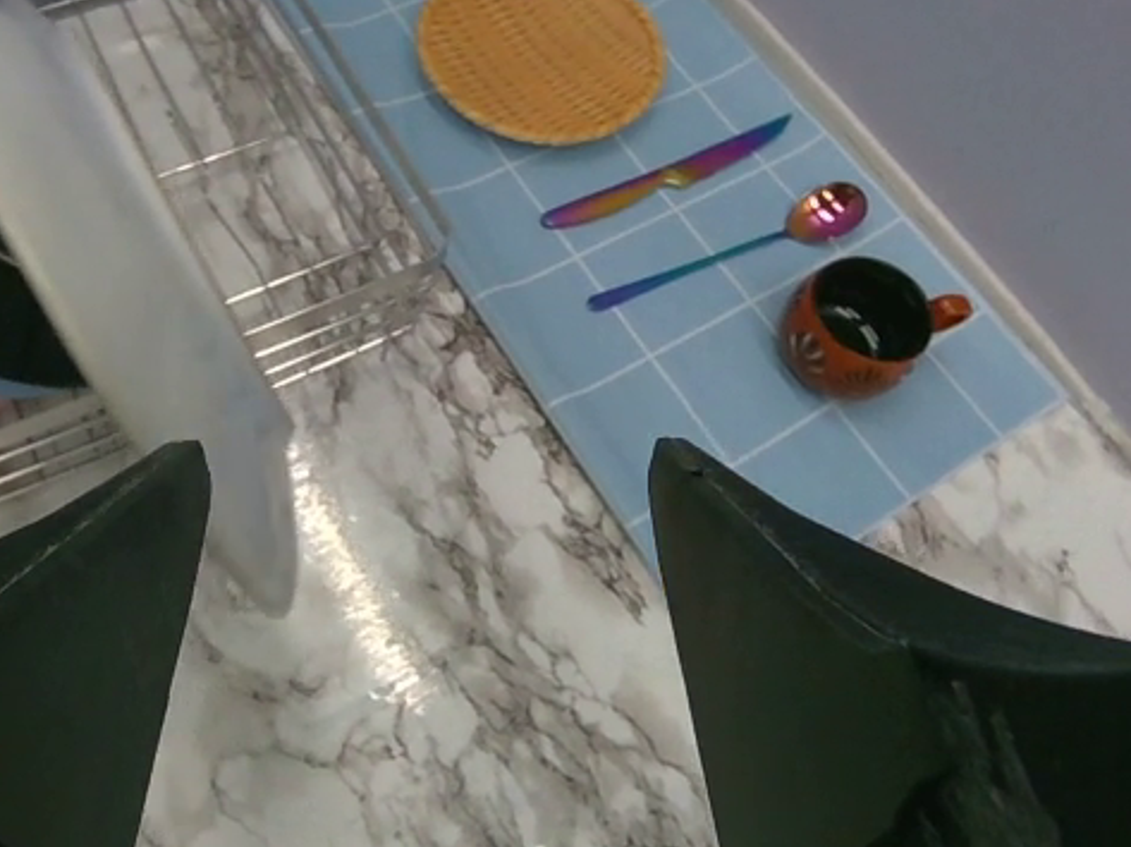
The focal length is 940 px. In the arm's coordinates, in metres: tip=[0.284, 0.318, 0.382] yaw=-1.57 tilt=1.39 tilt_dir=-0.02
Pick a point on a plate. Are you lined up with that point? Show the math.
Plate: pixel (44, 147)
Where the gripper would land if it went straight down: (376, 743)
Error right in the image ≈ -0.075 m
Error up in the image ≈ 0.067 m
Image right, in the arm's axes = (cos(yaw), sin(yaw)) = (cos(-1.57), sin(-1.57)) = (0.001, -1.000)
Image up, in the arm's axes = (-sin(yaw), cos(yaw)) = (1.000, 0.001)
Move = error right × image right + error up × image up = -0.075 × (0.001, -1.000) + 0.067 × (1.000, 0.001) = (0.067, 0.075) m
Target = tip + move = (0.284, 0.318) + (0.067, 0.075) = (0.351, 0.393) m
Length of the move = √(0.067² + 0.075²) = 0.101 m
Lined up (within 0.02 m)? 0.101 ≥ 0.02, so no
